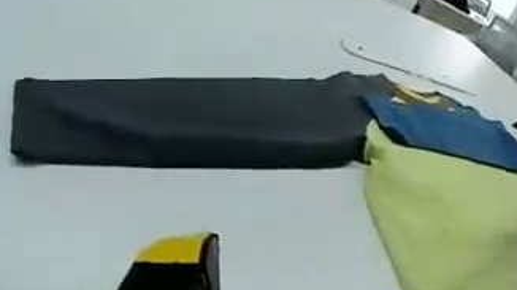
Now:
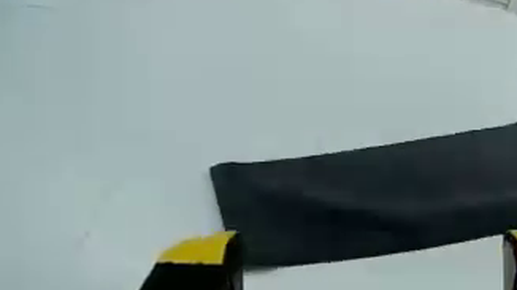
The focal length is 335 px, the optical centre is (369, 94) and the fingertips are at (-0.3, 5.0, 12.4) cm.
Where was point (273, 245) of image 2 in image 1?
[43, 147]
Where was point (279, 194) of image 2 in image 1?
[62, 107]
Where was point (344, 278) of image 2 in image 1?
[93, 184]
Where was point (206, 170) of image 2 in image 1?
[13, 84]
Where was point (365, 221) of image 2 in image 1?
[129, 138]
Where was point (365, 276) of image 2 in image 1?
[112, 186]
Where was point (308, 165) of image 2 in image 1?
[97, 86]
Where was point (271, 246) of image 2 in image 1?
[42, 147]
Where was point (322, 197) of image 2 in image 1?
[97, 114]
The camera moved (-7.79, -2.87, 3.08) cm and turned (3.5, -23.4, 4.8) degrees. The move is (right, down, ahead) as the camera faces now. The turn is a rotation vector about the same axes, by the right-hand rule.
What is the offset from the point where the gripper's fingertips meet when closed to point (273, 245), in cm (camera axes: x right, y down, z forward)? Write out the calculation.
In image 1: (43, 147)
Lens distortion: too large to triangulate
Depth ≈ 17.9 cm
Right of the camera ≈ -5.7 cm
Down from the camera ≈ 9.0 cm
From the fingertips = (right, down, depth) − fingertips = (-5.7, 9.0, 17.9) − (-0.3, 5.0, 12.4) = (-5.4, 4.0, 5.5) cm
Would closing now pinch that exact spot? no
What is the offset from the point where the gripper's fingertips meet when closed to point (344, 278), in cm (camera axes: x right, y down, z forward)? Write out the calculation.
In image 1: (93, 184)
Lens distortion: large, but it has little effect on this depth
With the camera's turn undone = (93, 184) rotated by (-3.5, 23.4, -4.8) degrees = (277, 200)
Disparity in y = 200 − 278 = -78 px
Pixels from centre = 200 − 94 = 106 px
Depth = (focal length × move down − pixels from centre × move ahead) ÷ disparity = (335 × (-2.87) − 106 × 3.08) ÷ (-78) = (-961.45 − 326.48) ÷ (-78) = -1287.93 ÷ (-78) = 16.5 cm
Right of the camera ≈ -1.4 cm
Down from the camera ≈ 10.1 cm
From the fingertips = (right, down, depth) − fingertips = (-1.4, 10.1, 16.5) − (-0.3, 5.0, 12.4) = (-1.1, 5.1, 4.1) cm
Would closing now pinch that exact spot? no
